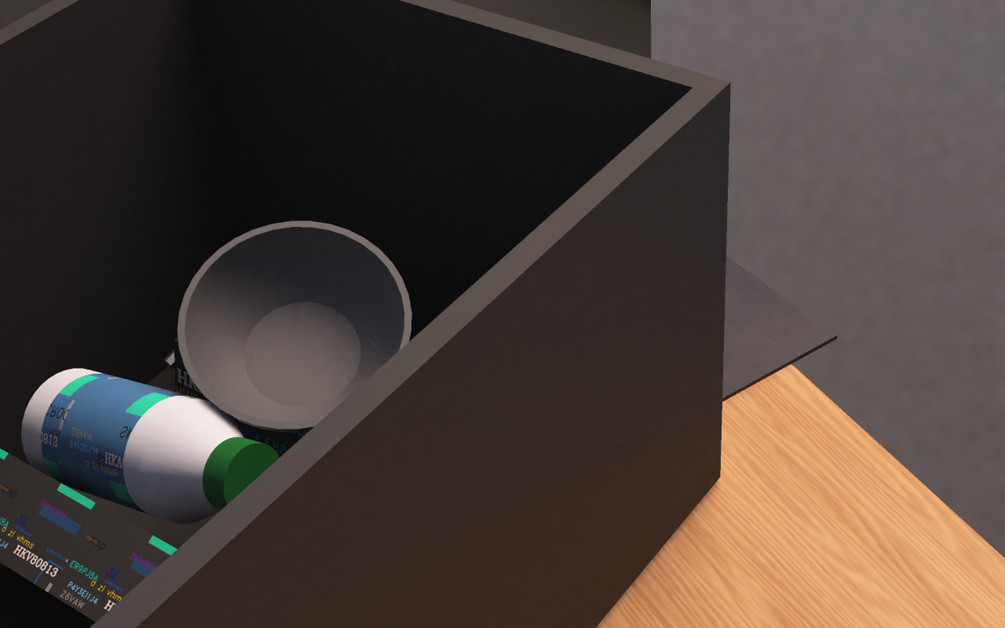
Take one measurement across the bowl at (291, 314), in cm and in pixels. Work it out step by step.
Actual size ~ 9.6 cm
Edges: (203, 394), (371, 243)
Size in pixels = sqrt((371 - 203)**2 + (394 - 243)**2) = 226 px
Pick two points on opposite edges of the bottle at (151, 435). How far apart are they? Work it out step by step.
Actual size ~ 5.0 cm
Edges: (128, 506), (166, 390)
Size in pixels = sqrt((166 - 128)**2 + (506 - 390)**2) = 122 px
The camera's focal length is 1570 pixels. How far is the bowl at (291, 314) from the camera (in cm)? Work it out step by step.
Depth = focal length * actual size / size in pixels = 1570 * 9.6 / 226 = 66.7 cm
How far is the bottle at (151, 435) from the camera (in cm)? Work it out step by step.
Depth = focal length * actual size / size in pixels = 1570 * 5.0 / 122 = 64.3 cm
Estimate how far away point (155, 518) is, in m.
0.757
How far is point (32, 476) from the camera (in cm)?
64.8
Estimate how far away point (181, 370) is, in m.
0.785
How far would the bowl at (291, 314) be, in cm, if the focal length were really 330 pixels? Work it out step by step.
Depth = focal length * actual size / size in pixels = 330 * 9.6 / 226 = 14.0 cm
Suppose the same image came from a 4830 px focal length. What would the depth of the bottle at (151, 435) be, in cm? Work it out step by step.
Depth = focal length * actual size / size in pixels = 4830 * 5.0 / 122 = 198.0 cm
